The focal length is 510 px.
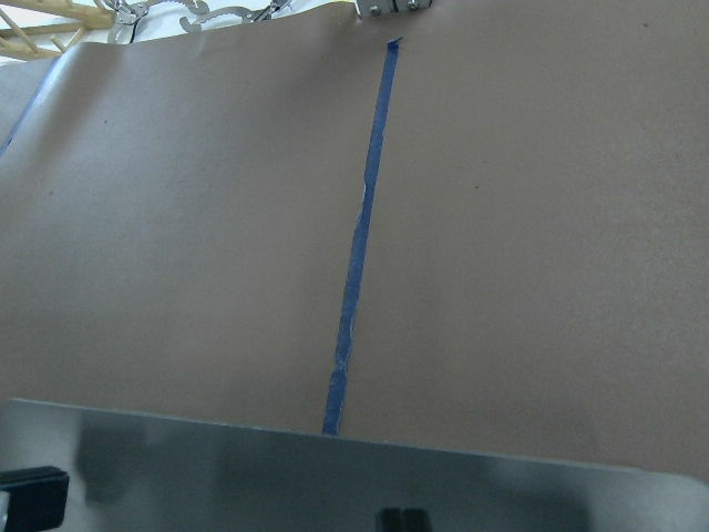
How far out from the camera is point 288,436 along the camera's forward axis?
0.280 meters

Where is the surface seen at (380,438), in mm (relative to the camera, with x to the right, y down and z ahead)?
(13, 93, 273)

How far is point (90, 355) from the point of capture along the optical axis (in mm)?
357

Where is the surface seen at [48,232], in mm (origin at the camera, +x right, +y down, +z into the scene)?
(-263, -27, 437)

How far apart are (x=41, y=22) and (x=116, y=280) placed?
0.650m

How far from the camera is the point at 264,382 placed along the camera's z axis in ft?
1.012

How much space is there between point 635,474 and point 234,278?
259 mm

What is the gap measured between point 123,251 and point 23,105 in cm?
28.7

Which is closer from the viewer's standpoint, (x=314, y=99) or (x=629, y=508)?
(x=629, y=508)

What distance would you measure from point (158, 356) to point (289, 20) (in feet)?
1.122

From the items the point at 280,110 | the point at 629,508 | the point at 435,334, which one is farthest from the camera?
the point at 280,110

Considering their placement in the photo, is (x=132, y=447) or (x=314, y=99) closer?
(x=132, y=447)

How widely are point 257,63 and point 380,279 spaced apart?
270 millimetres

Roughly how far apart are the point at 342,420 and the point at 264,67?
0.334 m

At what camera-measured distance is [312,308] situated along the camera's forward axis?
326 mm

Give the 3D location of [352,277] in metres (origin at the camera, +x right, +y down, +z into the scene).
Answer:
(-0.002, 0.009, 0.329)

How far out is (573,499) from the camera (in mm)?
228

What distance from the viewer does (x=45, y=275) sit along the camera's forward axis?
410 mm

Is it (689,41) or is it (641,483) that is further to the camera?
(689,41)

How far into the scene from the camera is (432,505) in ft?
0.795

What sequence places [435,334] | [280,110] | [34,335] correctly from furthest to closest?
[280,110]
[34,335]
[435,334]

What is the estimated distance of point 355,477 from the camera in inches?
10.19

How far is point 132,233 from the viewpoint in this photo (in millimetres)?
407
